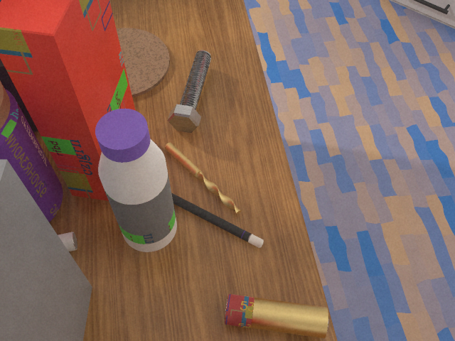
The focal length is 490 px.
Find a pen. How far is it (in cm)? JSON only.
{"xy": [217, 221], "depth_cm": 38.6}
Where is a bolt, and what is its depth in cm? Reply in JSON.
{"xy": [191, 96], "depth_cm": 44.0}
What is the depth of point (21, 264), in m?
0.238
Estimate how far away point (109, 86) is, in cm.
34.5
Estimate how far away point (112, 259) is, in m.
0.375
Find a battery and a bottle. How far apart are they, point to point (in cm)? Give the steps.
Battery: at (276, 316), depth ≈ 33.2 cm
Bottle: at (136, 180), depth ≈ 29.8 cm
Offset in the image plane ≈ 12.9 cm
Depth offset = 33.2 - 29.8 = 3.4 cm
Straight-line distance = √(offset in the image plane² + depth offset²) = √(12.9² + 3.4²) = 13.3 cm
